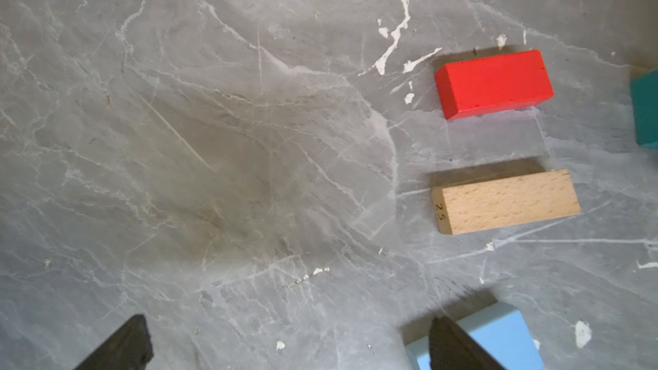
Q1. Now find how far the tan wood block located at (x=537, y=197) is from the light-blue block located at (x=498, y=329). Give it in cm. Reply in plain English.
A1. The tan wood block located at (x=537, y=197) lies at a distance from the light-blue block located at (x=498, y=329) of about 7.0 centimeters.

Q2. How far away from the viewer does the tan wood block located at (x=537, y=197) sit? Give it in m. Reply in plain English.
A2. Measured from the camera, the tan wood block located at (x=537, y=197) is 0.169 meters away.

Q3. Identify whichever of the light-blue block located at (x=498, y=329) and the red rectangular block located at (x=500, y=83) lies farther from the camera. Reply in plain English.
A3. In this photo, of the light-blue block located at (x=498, y=329) and the red rectangular block located at (x=500, y=83), the more distant one is the red rectangular block.

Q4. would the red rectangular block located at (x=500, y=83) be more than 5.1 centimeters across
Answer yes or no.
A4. no

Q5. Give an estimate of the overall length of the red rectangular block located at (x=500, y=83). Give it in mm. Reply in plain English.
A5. Along its longest axis, the red rectangular block located at (x=500, y=83) measures 63 millimeters.

